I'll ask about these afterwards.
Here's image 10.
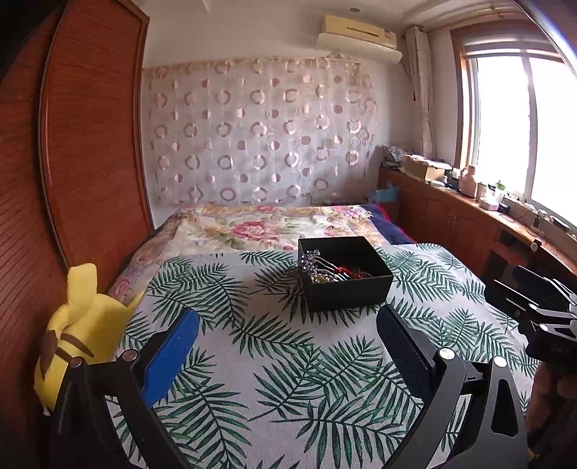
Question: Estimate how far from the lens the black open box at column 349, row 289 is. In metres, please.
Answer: 0.30 m

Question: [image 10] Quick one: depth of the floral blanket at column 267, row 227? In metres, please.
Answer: 1.27 m

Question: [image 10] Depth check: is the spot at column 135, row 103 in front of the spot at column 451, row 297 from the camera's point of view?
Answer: nope

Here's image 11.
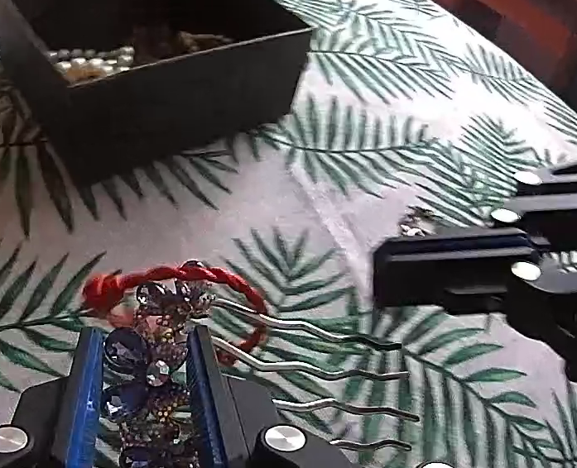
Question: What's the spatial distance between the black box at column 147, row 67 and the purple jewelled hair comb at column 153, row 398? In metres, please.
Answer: 0.12 m

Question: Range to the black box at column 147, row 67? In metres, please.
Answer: 0.18 m

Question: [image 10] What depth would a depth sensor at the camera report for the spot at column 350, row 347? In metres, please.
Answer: 0.25 m

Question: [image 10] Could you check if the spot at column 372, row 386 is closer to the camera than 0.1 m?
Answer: nope

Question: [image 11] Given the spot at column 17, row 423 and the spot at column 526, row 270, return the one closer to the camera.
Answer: the spot at column 17, row 423

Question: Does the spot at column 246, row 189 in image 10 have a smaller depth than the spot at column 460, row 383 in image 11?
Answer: nope

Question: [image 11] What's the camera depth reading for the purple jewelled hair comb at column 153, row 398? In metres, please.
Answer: 0.11 m

